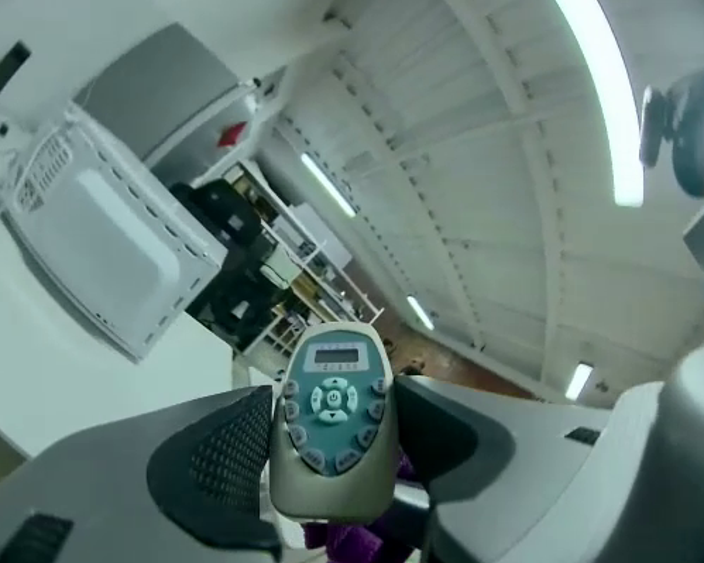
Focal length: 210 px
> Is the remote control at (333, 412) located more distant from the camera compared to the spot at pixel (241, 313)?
nope
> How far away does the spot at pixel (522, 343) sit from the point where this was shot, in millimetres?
3184 mm
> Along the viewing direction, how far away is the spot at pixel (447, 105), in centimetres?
146.3 cm
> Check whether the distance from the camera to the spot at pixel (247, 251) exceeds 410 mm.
yep
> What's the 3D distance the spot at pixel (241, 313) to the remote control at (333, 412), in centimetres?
195.8 cm
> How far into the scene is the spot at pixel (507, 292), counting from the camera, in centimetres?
273.2 cm
